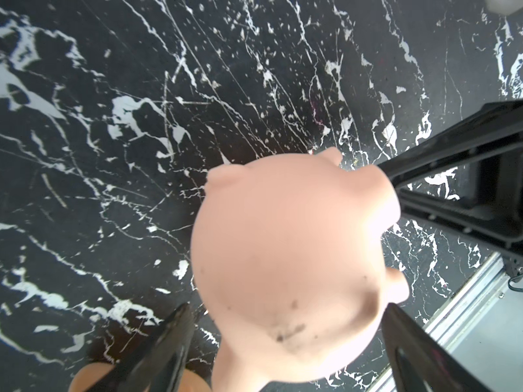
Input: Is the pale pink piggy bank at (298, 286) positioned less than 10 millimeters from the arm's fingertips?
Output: No
